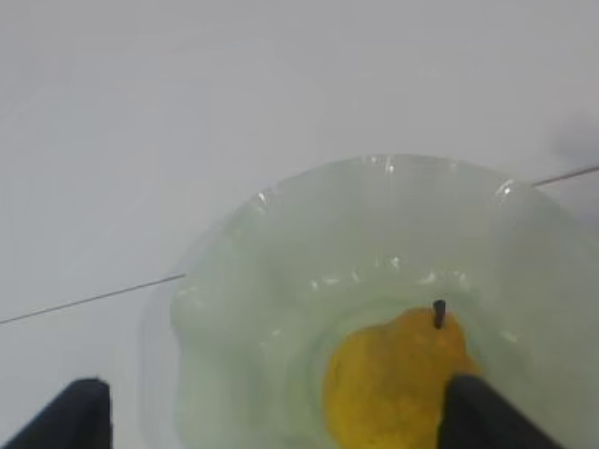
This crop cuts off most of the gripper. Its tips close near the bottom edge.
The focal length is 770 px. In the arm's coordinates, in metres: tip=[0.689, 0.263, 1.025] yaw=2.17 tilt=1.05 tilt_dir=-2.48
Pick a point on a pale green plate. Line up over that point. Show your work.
Pale green plate: pixel (228, 286)
Where the gripper would land: below the picture
Gap right in the picture ~ -0.043 m
Gap up in the picture ~ 0.181 m
Picture right, in the arm's axes = (cos(yaw), sin(yaw)) = (cos(2.17), sin(2.17)) = (-0.564, 0.826)
Picture up, in the arm's axes = (-sin(yaw), cos(yaw)) = (-0.826, -0.564)
Move = gap right * picture right + gap up * picture up = -0.043 * (-0.564, 0.826) + 0.181 * (-0.826, -0.564) = (-0.125, -0.138) m
Target = tip + move = (0.689, 0.263) + (-0.125, -0.138) = (0.564, 0.125) m
Length of the move = sqrt((-0.125)**2 + (-0.138)**2) = 0.186 m
Lined up before the move (within 0.02 m)? 0.186 >= 0.02, so no
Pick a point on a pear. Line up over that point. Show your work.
Pear: pixel (386, 394)
Where the gripper would land: below the picture
Gap right in the picture ~ 0.031 m
Gap up in the picture ~ 0.102 m
Picture right, in the arm's axes = (cos(yaw), sin(yaw)) = (cos(2.17), sin(2.17)) = (-0.564, 0.826)
Picture up, in the arm's axes = (-sin(yaw), cos(yaw)) = (-0.826, -0.564)
Move = gap right * picture right + gap up * picture up = 0.031 * (-0.564, 0.826) + 0.102 * (-0.826, -0.564) = (-0.102, -0.032) m
Target = tip + move = (0.689, 0.263) + (-0.102, -0.032) = (0.587, 0.231) m
Length of the move = sqrt((-0.102)**2 + (-0.032)**2) = 0.107 m
Lined up before the move (within 0.02 m)? 0.107 >= 0.02, so no
